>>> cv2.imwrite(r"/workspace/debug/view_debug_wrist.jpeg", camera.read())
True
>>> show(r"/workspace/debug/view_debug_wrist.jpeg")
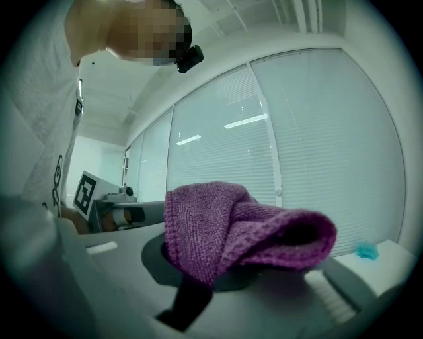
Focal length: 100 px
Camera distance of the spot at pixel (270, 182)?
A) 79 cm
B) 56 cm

B

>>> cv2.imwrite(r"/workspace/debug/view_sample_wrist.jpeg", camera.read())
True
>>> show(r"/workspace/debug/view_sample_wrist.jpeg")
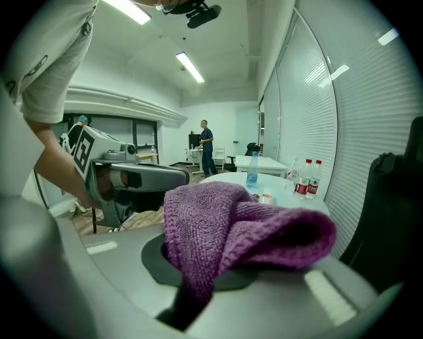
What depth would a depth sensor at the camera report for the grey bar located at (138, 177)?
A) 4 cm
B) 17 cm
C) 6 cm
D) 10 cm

D

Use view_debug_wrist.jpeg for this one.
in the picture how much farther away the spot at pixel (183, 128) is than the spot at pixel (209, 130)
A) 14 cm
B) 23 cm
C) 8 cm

B

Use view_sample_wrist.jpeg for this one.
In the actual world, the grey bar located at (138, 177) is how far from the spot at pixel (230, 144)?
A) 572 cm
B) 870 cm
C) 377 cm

C

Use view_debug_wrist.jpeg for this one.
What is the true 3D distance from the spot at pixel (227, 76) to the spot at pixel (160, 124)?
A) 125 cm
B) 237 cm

A

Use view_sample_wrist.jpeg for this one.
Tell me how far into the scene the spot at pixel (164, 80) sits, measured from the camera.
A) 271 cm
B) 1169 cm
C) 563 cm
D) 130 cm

A

